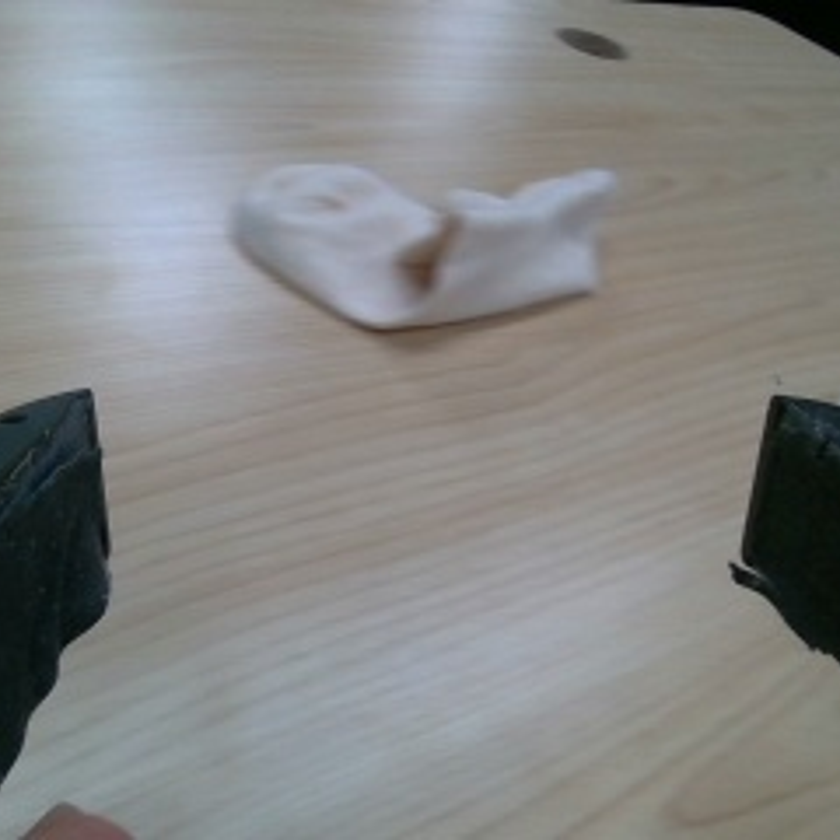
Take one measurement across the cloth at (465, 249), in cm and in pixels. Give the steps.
Actual size ≈ 12.9 cm
Edges: (238, 243), (595, 253)
Size in pixels = √((595 − 238)² + (253 − 243)²) = 357 px
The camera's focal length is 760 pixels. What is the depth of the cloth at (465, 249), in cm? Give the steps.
Distance from the camera = focal length × actual size / size in pixels = 760 × 12.9 / 357 = 27.5 cm
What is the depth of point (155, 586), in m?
0.16
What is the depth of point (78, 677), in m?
0.15
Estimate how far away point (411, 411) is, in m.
0.22
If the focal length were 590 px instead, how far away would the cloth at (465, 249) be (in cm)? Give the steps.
Distance from the camera = focal length × actual size / size in pixels = 590 × 12.9 / 357 = 21.3 cm
